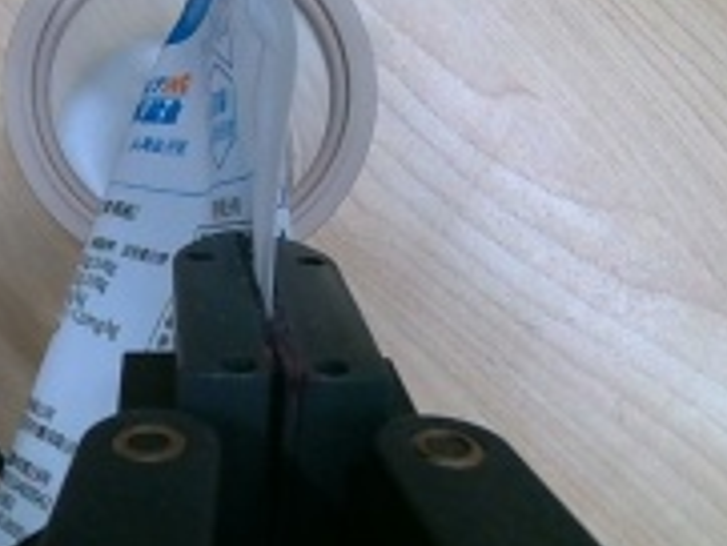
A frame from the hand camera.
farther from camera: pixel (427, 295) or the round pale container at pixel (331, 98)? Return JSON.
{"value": "pixel (427, 295)"}
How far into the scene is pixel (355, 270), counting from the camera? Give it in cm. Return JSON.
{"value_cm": 28.3}
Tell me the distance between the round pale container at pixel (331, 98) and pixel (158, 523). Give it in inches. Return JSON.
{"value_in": 5.5}
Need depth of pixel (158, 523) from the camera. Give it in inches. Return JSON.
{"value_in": 2.4}
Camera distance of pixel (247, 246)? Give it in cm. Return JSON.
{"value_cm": 11.6}
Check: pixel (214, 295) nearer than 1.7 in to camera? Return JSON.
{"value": false}
